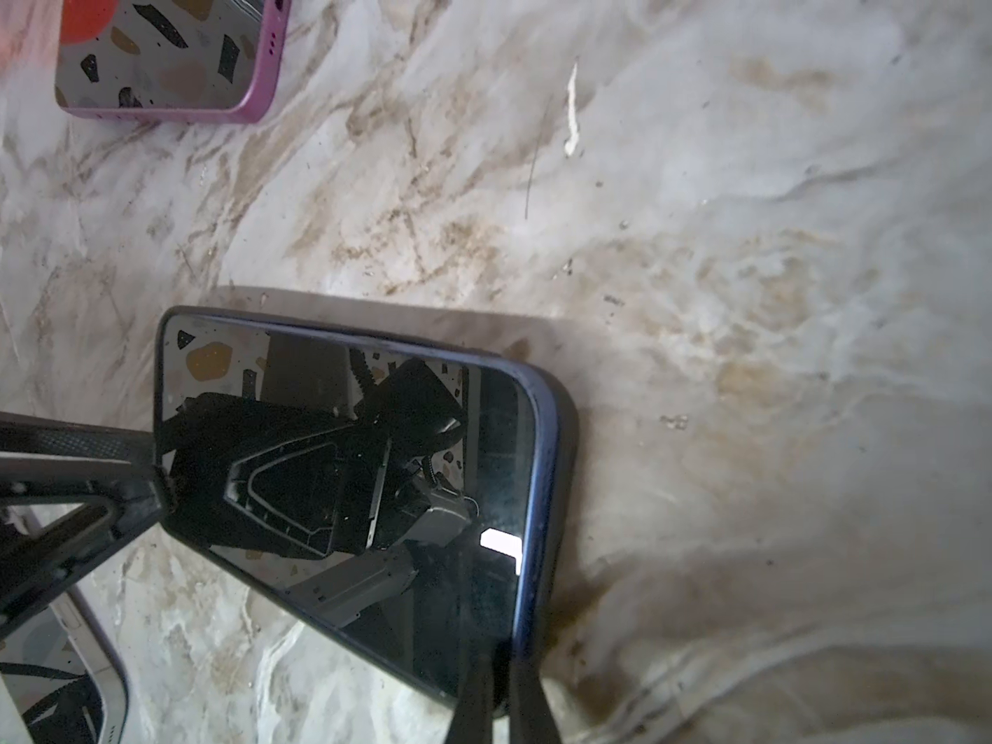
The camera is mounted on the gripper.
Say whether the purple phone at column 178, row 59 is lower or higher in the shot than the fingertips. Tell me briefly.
The purple phone at column 178, row 59 is higher in the shot.
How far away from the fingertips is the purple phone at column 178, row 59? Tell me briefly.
The purple phone at column 178, row 59 sits 0.22 m from the gripper's fingertips.
